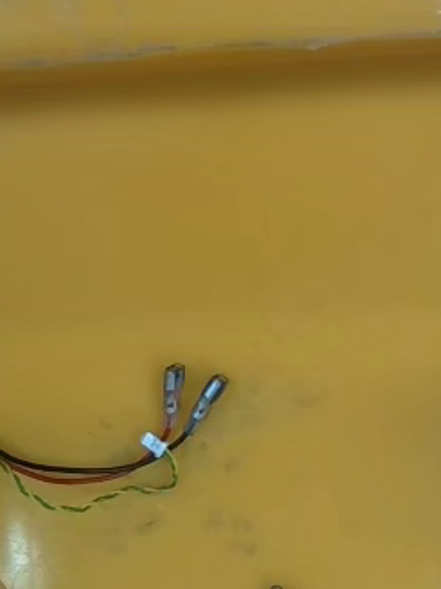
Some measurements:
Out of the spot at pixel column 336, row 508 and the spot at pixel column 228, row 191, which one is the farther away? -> spot at pixel column 336, row 508
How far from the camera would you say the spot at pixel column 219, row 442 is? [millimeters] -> 243
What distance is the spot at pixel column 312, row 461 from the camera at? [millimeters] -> 245
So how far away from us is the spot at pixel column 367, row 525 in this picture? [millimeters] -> 253
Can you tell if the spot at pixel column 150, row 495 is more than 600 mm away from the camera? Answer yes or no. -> no
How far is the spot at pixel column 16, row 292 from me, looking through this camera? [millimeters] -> 227
